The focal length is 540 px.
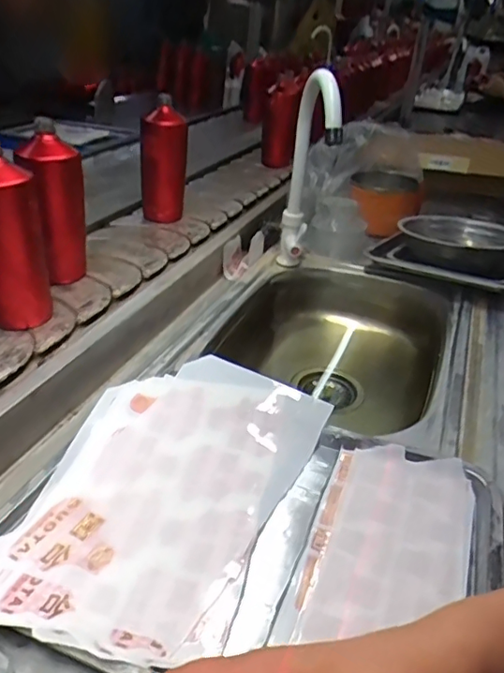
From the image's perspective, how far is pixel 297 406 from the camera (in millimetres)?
564

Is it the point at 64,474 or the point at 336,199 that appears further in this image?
the point at 336,199

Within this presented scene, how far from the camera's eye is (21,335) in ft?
2.185

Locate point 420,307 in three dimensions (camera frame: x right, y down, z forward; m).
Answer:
(0.280, -0.048, 0.898)

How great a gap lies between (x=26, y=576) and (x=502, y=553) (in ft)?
1.211

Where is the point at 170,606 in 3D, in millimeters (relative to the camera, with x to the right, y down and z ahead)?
(-59, 196, 392)

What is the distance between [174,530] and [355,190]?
0.781 m

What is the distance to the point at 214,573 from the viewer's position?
41.9 cm

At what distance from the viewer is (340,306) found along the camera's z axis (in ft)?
3.200

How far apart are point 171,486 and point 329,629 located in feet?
0.607

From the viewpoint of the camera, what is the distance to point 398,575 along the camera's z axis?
1.384 ft

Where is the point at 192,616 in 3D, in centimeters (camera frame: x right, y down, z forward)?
(-4.3, 20.1, 38.8)

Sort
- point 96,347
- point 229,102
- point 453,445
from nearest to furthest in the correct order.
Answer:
point 453,445 < point 96,347 < point 229,102

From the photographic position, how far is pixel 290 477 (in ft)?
1.680

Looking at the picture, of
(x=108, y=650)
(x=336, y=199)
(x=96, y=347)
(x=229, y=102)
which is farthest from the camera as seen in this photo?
(x=229, y=102)

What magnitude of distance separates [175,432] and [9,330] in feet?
0.902

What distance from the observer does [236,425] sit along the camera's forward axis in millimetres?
555

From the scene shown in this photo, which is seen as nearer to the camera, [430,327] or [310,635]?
[310,635]

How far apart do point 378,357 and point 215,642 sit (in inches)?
21.38

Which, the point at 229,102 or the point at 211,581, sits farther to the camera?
the point at 229,102

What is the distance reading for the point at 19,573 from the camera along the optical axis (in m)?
0.404

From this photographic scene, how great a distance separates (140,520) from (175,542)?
1.54 inches

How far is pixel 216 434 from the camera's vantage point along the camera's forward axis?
0.549m
